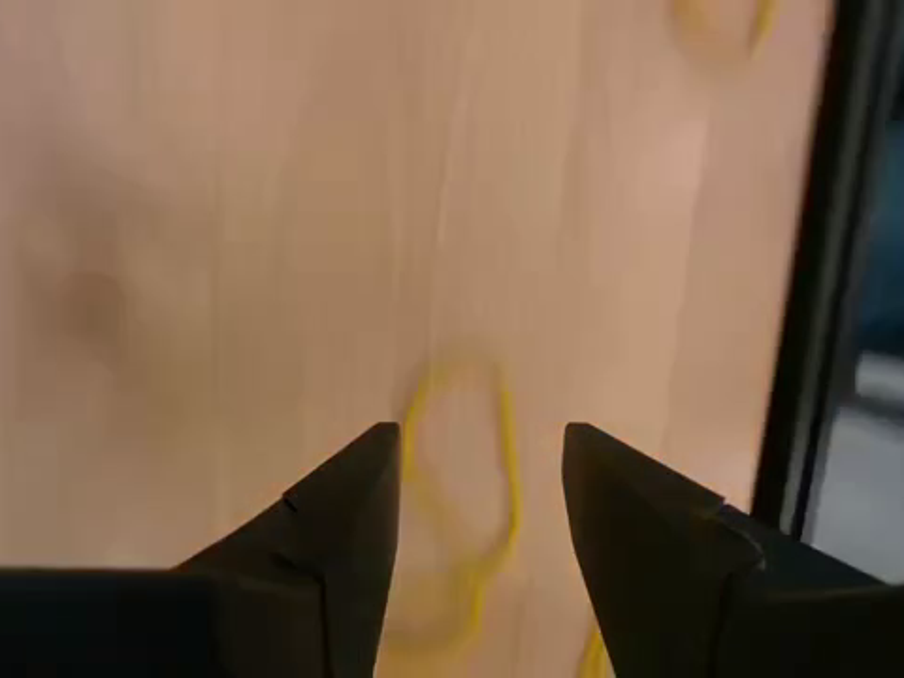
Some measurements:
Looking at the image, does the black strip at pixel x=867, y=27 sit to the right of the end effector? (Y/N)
Y
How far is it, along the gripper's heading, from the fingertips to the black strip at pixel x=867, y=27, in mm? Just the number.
130
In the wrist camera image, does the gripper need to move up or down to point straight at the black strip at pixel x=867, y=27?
up
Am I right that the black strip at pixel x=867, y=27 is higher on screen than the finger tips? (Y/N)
Y
